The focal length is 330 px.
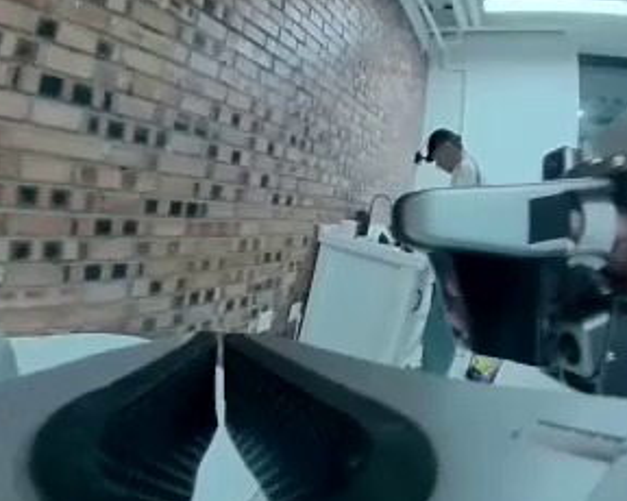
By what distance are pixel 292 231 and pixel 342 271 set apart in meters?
0.342

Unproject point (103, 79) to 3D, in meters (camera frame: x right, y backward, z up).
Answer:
(-0.448, -0.551, 0.367)

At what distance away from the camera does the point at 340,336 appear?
1666 millimetres

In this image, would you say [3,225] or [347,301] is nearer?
[3,225]

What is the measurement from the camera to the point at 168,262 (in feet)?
2.920

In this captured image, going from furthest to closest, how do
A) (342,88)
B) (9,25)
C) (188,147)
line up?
(342,88), (188,147), (9,25)

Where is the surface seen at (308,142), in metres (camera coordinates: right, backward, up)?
(-0.011, -1.356, 0.450)

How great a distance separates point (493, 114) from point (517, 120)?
0.706 ft

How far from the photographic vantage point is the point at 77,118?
0.532 meters

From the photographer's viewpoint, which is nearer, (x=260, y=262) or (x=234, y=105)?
(x=234, y=105)

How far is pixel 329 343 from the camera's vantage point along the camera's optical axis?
169.7 cm

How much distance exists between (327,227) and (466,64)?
2375 mm

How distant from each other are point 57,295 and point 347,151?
1.484 meters

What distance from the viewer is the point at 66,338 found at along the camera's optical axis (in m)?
0.662

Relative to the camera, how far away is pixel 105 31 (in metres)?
0.511

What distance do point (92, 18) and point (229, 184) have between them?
0.636 metres

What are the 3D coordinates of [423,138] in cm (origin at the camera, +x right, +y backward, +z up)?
(107.3, -306.5, 101.2)

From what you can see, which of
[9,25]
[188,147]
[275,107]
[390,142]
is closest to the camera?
[9,25]

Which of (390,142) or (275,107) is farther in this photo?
(390,142)

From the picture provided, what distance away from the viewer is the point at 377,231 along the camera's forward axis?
2.101 meters

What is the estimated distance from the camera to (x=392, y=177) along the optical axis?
2.523 metres

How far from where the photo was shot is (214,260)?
3.481ft

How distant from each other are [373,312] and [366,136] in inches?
39.12
